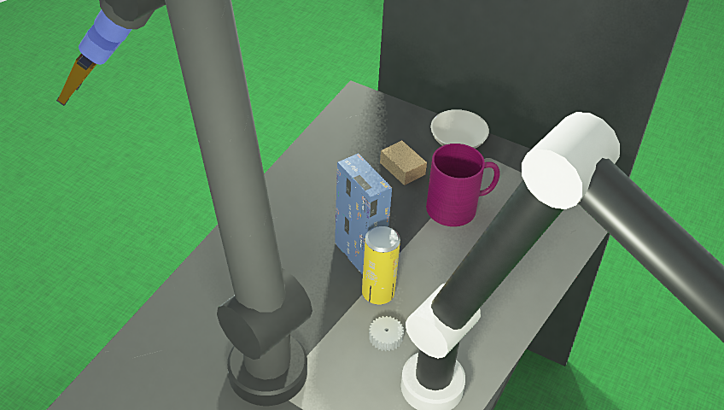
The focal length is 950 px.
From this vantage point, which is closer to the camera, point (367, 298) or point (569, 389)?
point (367, 298)

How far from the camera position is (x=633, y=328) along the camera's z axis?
2.471 metres

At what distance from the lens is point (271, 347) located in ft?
4.201

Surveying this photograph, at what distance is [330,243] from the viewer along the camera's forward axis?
159.5cm

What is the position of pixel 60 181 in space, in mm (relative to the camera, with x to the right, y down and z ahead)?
(-880, -68, 2762)

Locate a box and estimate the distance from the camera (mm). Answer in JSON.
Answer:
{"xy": [359, 206], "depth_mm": 1457}

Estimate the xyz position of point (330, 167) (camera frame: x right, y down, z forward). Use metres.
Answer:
(-0.057, -0.068, 1.724)

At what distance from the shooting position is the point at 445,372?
1.330 m

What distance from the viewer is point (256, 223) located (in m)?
1.166

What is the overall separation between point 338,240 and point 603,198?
70.2 centimetres

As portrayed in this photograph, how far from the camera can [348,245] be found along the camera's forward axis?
5.083 ft

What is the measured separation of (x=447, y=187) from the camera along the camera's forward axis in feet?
5.149

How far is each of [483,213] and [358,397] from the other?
0.440 m

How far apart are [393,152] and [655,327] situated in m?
1.122

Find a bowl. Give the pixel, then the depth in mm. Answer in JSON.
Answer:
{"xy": [459, 128], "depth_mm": 1806}

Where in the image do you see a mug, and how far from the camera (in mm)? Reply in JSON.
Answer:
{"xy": [457, 193], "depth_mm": 1574}

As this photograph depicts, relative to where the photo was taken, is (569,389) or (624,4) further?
(569,389)

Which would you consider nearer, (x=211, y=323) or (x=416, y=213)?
(x=211, y=323)

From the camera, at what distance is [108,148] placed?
2869 mm

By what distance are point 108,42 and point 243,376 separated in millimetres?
503
